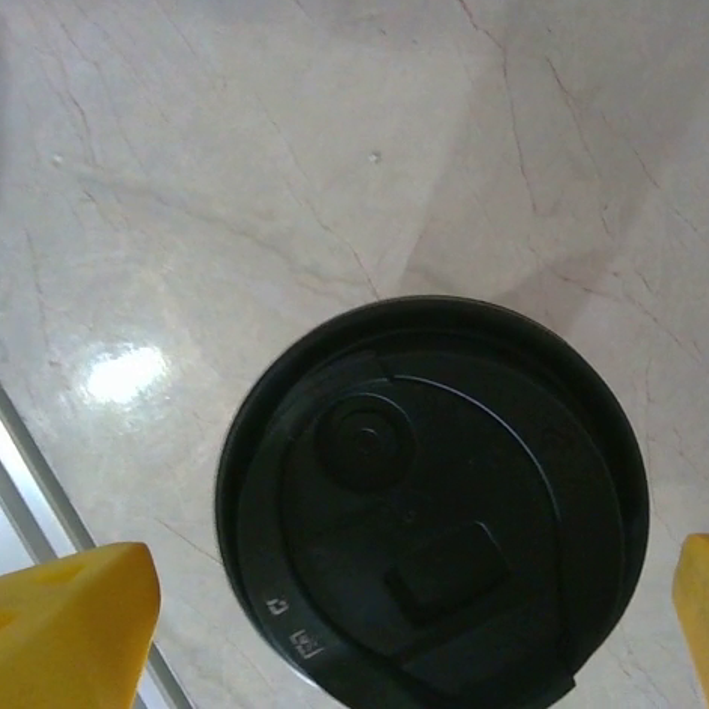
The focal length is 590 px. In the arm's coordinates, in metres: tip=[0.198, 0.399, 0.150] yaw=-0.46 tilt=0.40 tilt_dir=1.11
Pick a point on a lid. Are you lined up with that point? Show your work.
Lid: pixel (434, 520)
Where the gripper would land: (414, 536)
Error right in the image: about 0.004 m
Error up in the image: about 0.003 m
Image right, in the arm's axes = (cos(yaw), sin(yaw)) = (cos(-0.46), sin(-0.46)) = (0.896, -0.444)
Image up, in the arm's axes = (-sin(yaw), cos(yaw)) = (0.444, 0.896)
Move = error right * image right + error up * image up = 0.004 * (0.896, -0.444) + 0.003 * (0.444, 0.896) = (0.005, 0.001) m
Target = tip + move = (0.198, 0.399) + (0.005, 0.001) = (0.203, 0.400) m
Length of the move = sqrt(0.005^2 + 0.001^2) = 0.005 m
Lined up (within 0.02 m)? 0.005 < 0.02, so yes
